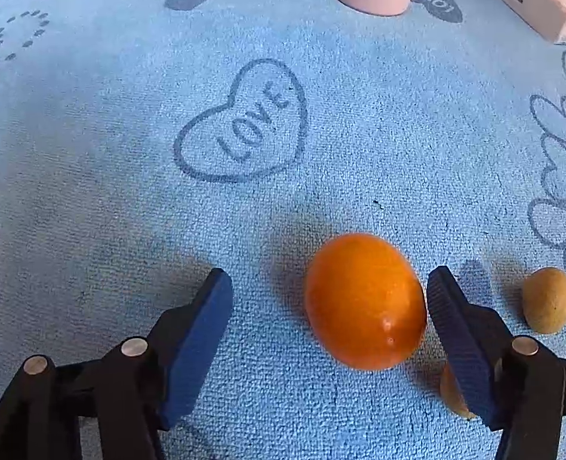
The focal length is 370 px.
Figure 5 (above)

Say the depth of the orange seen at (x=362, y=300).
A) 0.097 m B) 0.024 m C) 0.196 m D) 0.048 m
A) 0.097 m

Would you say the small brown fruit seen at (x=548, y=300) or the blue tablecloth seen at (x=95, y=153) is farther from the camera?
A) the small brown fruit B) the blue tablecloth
B) the blue tablecloth

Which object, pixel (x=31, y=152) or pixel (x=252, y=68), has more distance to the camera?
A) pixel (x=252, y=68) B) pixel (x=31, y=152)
A) pixel (x=252, y=68)

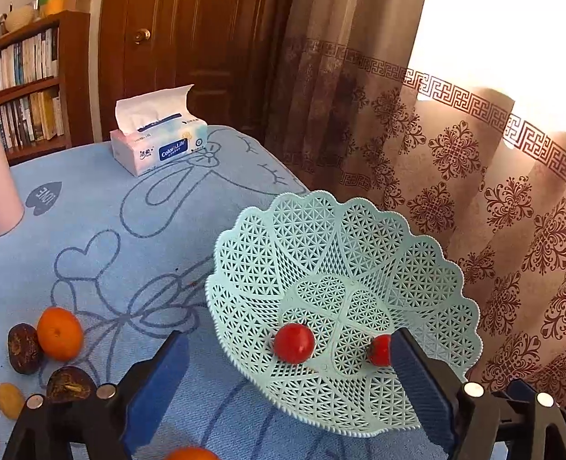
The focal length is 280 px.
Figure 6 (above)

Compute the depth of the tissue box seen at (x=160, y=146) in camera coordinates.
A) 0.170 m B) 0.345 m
B) 0.345 m

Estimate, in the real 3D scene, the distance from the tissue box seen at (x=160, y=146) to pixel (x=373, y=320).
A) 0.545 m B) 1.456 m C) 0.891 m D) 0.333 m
D) 0.333 m

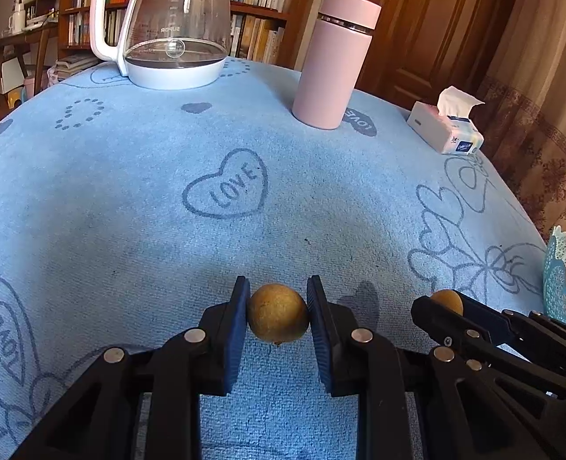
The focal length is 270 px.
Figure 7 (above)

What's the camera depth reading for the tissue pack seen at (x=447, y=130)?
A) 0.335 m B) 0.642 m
A) 0.335 m

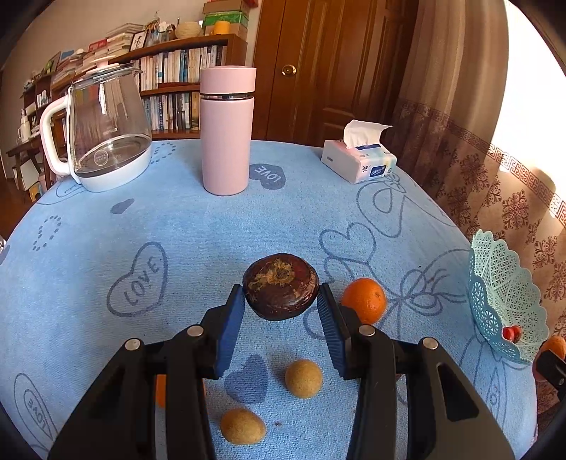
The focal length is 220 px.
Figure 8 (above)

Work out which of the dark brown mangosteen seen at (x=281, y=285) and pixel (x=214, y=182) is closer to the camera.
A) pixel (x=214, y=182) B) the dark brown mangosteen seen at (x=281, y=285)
B) the dark brown mangosteen seen at (x=281, y=285)

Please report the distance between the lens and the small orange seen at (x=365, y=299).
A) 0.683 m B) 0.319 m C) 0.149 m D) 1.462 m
C) 0.149 m

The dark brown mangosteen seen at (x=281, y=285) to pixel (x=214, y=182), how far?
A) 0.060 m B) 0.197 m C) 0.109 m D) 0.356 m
B) 0.197 m

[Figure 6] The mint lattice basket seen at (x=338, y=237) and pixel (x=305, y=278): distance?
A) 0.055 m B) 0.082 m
A) 0.055 m

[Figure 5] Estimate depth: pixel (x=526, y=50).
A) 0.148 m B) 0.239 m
B) 0.239 m

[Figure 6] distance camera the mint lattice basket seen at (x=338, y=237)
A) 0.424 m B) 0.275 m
B) 0.275 m

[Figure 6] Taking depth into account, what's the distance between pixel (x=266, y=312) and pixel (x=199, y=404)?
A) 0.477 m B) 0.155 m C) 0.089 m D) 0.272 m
C) 0.089 m

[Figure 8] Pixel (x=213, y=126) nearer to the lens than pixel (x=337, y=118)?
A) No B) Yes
B) Yes

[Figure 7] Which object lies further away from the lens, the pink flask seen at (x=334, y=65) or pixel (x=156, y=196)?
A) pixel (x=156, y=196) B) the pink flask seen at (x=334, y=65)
B) the pink flask seen at (x=334, y=65)

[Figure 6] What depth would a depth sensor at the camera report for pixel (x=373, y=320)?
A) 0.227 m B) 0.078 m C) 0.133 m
A) 0.227 m

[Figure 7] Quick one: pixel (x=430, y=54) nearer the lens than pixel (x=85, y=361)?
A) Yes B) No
B) No

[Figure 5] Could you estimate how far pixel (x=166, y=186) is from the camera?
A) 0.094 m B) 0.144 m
B) 0.144 m

